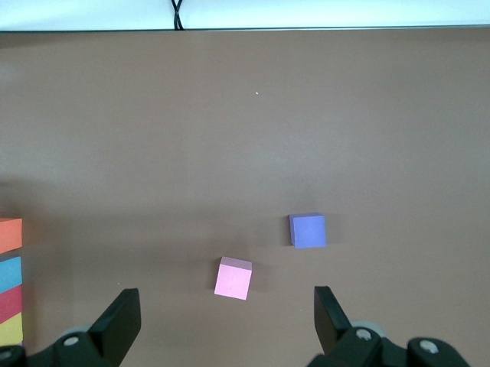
Is the width of the blue block at (308, 233) smaller than 3.4 cm? Return a boolean. false
Which is it in the photo: is the orange block at (11, 227) to the left or to the right of the pink block at (235, 271)? left
Assuming the blue block at (308, 233) stays put, should the red block at (14, 293) be carried down or up in the picture to reach it? up
Is the width of the pink block at (235, 271) larger than 4 cm? Return a boolean. true
Horizontally in the image, is the red block at (14, 293) on the left or the right of the blue block at (308, 233)? left
Looking at the picture, is the red block at (14, 293) down or up from the orange block at (11, 227)? Just say which. down
